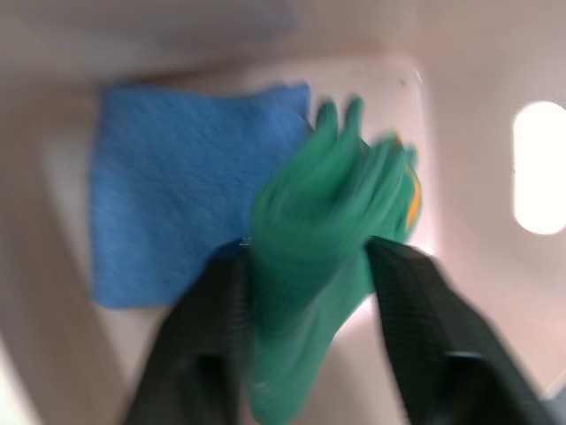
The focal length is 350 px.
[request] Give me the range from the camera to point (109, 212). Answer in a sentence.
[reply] Measured from the camera, point (109, 212) is 12.5 centimeters away.
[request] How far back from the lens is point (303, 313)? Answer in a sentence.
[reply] The camera's distance to point (303, 313) comes out to 8.7 centimeters.
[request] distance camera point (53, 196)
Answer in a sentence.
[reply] In this image, the depth of point (53, 196) is roughly 12.8 centimeters.
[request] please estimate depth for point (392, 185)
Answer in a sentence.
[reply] The depth at point (392, 185) is 11.1 centimeters.
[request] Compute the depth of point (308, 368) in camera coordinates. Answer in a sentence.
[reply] From the look of it, point (308, 368) is 11.4 centimeters from the camera.
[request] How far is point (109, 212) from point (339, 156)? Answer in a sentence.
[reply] The direct distance between point (109, 212) and point (339, 156) works out to 8.5 centimeters.
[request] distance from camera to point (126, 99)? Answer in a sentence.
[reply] Looking through the camera, point (126, 99) is about 12.3 centimeters away.
